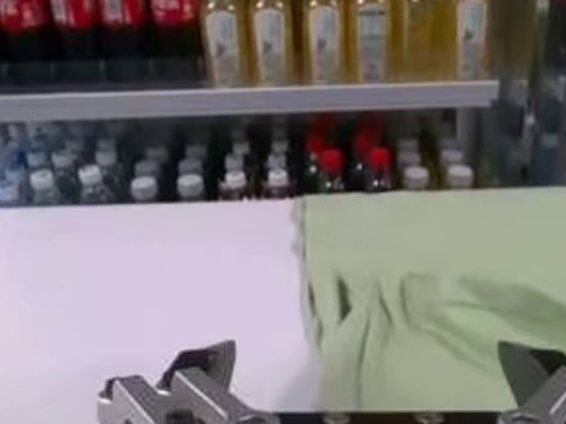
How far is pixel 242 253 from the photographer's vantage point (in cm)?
39.2

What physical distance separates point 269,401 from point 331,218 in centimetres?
16.2

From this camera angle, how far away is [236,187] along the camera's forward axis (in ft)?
3.366

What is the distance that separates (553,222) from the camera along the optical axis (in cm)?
40.4

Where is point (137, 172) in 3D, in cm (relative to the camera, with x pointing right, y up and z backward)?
(-24.1, 6.7, -109.0)

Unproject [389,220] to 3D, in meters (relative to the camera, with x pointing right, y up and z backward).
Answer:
(0.071, -0.006, -0.417)

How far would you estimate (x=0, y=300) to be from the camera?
0.362m

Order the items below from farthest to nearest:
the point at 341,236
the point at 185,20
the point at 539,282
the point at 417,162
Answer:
1. the point at 417,162
2. the point at 185,20
3. the point at 341,236
4. the point at 539,282

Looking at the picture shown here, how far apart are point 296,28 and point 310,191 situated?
260 mm

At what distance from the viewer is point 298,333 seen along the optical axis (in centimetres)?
32.5

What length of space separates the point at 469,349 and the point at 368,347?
0.161 feet

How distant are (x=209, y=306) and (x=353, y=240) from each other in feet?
0.332

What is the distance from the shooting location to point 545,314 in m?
0.328

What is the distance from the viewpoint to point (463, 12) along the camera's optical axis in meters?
0.904

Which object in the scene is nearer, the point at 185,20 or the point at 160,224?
the point at 160,224

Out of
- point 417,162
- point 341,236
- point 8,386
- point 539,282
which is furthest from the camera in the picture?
point 417,162

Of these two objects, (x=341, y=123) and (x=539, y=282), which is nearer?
(x=539, y=282)

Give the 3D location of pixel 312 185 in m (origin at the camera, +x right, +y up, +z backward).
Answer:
(0.050, 0.043, -1.042)

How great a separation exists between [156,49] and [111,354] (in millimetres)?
715

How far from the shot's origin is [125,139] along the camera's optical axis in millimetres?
1181

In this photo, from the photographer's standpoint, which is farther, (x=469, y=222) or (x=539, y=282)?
(x=469, y=222)

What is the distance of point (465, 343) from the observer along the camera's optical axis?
310mm

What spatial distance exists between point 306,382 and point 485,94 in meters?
0.743
